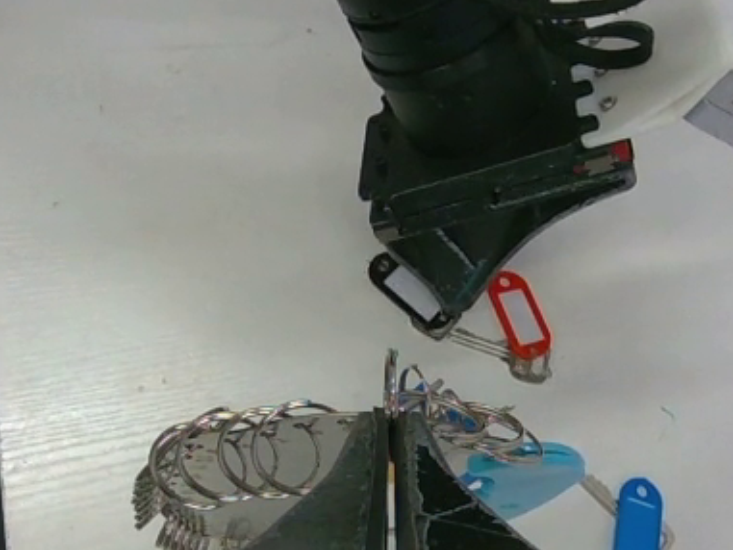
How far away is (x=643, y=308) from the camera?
15.40 inches

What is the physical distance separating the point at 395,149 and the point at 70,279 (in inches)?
6.37

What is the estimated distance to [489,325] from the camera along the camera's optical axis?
0.37 m

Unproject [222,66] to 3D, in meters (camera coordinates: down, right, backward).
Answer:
(-0.109, -0.075, -0.410)

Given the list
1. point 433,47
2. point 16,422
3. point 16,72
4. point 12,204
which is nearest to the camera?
point 433,47

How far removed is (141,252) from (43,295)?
0.151 ft

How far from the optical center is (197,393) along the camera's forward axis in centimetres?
33.0

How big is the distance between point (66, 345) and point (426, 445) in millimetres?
251

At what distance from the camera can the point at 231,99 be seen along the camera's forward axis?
1.318 ft

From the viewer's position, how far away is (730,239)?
42.3 cm

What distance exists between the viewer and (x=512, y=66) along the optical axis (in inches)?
9.51

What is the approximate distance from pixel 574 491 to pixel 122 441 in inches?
8.00

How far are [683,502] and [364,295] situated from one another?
18.4 cm

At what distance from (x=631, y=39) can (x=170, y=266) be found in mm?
219

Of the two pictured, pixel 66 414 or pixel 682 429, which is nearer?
pixel 66 414

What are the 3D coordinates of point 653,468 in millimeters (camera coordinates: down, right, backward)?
(94, 139, -351)

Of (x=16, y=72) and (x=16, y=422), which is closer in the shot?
(x=16, y=422)

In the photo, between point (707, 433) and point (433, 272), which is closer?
point (433, 272)

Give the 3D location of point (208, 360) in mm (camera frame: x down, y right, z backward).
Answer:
(39, -70, -337)

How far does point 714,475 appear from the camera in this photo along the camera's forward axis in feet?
1.17

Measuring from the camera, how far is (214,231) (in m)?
0.37

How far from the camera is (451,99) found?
24.6 centimetres

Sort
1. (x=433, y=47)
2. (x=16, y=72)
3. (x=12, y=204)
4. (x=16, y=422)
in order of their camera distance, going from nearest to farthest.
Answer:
(x=433, y=47)
(x=16, y=422)
(x=12, y=204)
(x=16, y=72)
